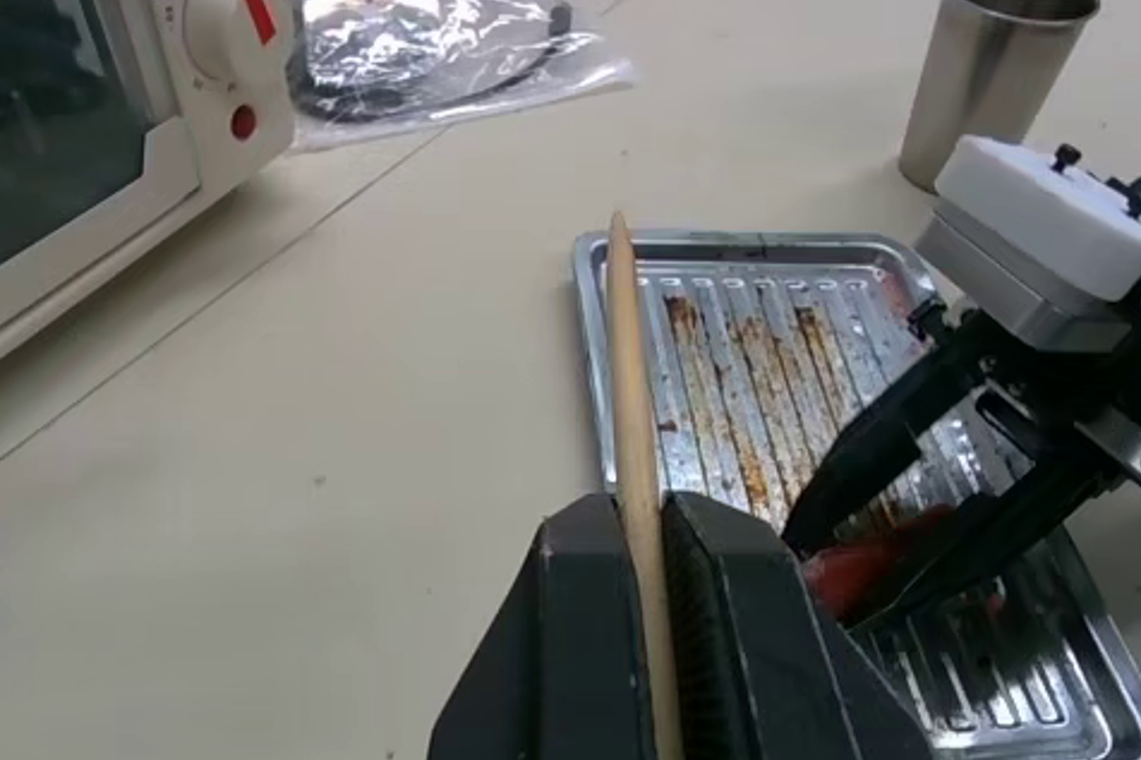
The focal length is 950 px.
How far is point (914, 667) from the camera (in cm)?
24.6
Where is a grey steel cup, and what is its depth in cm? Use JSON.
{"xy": [1010, 27], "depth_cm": 36.1}
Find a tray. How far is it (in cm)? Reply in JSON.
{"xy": [775, 329], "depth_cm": 33.4}
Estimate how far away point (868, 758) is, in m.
0.063
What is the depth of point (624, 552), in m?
0.080
